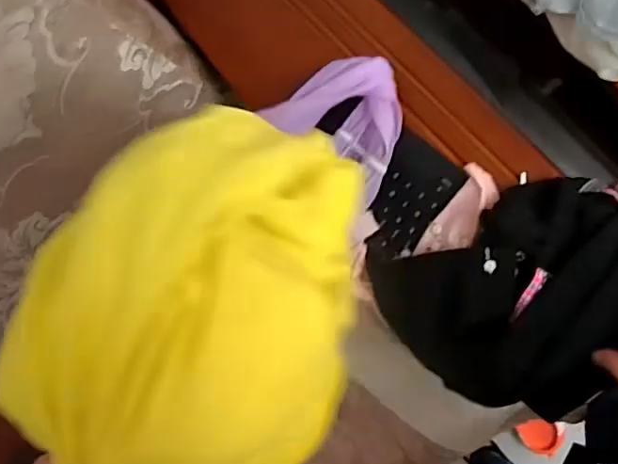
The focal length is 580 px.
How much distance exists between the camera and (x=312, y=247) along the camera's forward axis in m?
0.377

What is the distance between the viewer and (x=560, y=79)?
2.779ft

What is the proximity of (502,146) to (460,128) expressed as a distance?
0.154 ft

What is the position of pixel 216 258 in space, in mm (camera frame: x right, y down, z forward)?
(-50, 14, 307)

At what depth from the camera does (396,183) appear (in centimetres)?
58.7

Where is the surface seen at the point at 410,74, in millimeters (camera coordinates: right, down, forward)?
(104, -165, 587)

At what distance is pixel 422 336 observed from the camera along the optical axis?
1.854ft

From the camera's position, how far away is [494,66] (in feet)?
3.817

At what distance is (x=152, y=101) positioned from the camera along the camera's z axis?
0.662 meters

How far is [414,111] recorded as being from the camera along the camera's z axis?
57.9cm

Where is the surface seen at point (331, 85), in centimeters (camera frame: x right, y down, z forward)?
(1.9, -14.3, 55.9)

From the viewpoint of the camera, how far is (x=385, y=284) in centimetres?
58.3

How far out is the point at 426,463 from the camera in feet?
2.671
